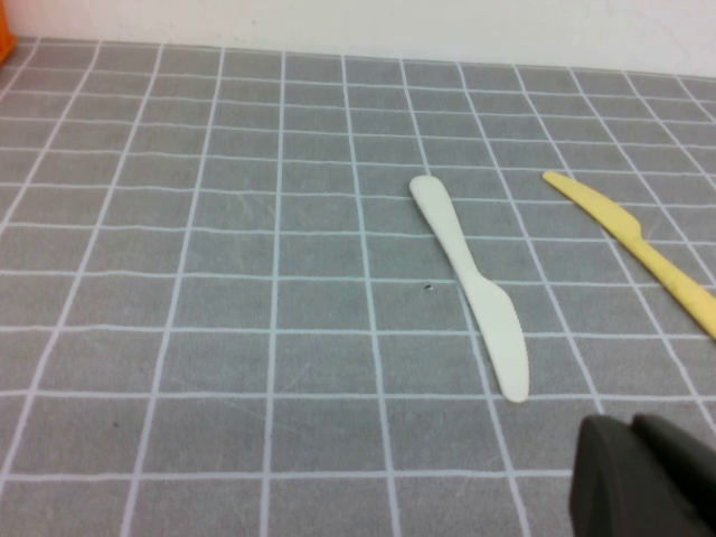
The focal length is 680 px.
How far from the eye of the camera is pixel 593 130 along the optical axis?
1.663ft

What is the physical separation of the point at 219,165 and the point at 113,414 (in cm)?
19.4

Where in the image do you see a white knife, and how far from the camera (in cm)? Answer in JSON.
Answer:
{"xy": [470, 286], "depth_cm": 36.3}

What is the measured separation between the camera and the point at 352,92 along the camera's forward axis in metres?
0.519

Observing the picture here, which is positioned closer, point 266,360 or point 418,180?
point 266,360

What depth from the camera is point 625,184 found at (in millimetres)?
456

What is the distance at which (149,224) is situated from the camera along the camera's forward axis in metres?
0.379

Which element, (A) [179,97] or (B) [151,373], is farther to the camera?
(A) [179,97]

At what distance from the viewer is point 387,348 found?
328mm

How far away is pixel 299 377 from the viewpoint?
310mm

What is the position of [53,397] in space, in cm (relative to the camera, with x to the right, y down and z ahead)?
(-12.7, 4.8, 28.9)

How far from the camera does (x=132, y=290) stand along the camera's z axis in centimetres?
34.0

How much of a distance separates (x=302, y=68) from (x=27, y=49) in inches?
8.14

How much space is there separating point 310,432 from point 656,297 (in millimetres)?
210

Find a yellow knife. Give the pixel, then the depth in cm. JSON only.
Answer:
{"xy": [644, 252], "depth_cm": 39.7}

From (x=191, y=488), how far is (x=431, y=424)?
104mm

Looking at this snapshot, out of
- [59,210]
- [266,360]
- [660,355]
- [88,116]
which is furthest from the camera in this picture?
[88,116]

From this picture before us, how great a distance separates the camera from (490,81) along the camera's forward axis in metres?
0.553

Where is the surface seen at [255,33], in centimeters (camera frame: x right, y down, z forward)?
(-8.0, -20.2, 54.9)
